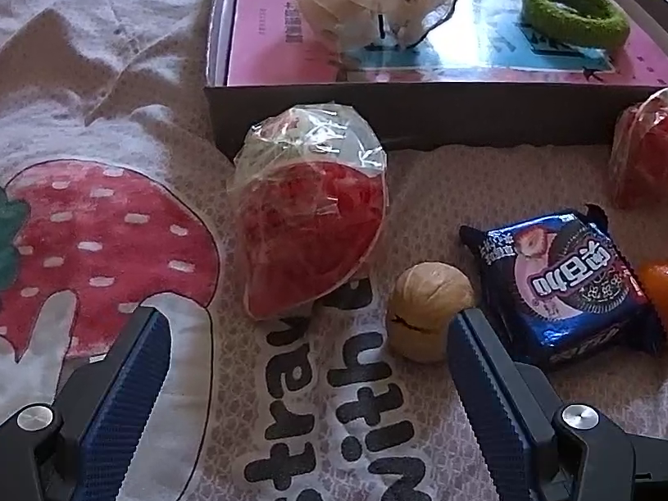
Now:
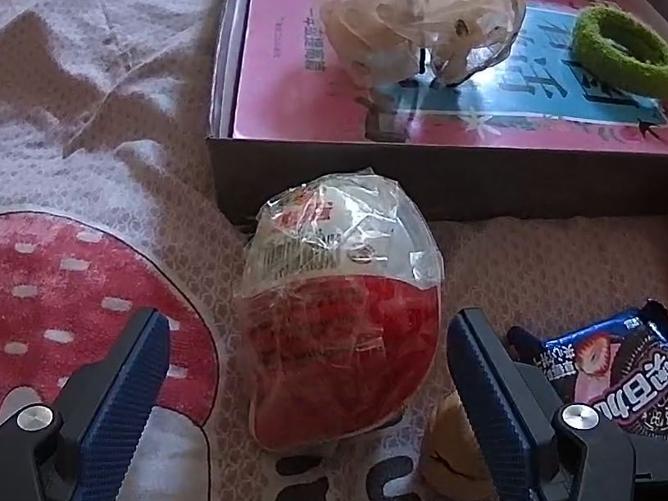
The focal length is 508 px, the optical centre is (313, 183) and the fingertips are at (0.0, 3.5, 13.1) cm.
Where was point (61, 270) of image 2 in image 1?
[91, 197]
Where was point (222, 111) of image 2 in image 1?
[216, 73]
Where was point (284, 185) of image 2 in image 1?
[263, 118]
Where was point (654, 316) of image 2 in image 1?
[594, 218]
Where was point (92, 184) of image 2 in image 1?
[113, 138]
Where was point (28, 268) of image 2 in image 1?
[63, 199]
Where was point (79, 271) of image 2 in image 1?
[106, 197]
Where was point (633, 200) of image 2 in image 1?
[576, 132]
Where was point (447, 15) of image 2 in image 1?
out of view
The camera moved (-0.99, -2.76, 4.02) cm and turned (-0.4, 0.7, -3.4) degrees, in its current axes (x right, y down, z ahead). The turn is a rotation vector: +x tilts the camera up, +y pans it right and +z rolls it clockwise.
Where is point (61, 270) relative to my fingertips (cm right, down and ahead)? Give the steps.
Match in image 1: (91, 197)
Lens distortion: too large to triangulate
Depth by eye ≈ 14.2 cm
Right of the camera ≈ -7.8 cm
Down from the camera ≈ 2.7 cm
Offset = (right, down, depth) - fingertips = (-7.8, 2.7, 14.2) - (0.0, 3.5, 13.1) = (-7.8, -0.8, 1.1) cm
Is that point where the fingertips would close? no
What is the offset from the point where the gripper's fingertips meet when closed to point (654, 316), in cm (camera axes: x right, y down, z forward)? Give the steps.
Match in image 1: (594, 218)
Lens distortion: too large to triangulate
Depth by eye ≈ 14.1 cm
Right of the camera ≈ 11.7 cm
Down from the camera ≈ 4.5 cm
Offset = (right, down, depth) - fingertips = (11.7, 4.5, 14.1) - (0.0, 3.5, 13.1) = (11.7, 1.0, 1.0) cm
Is that point where the fingertips would close? no
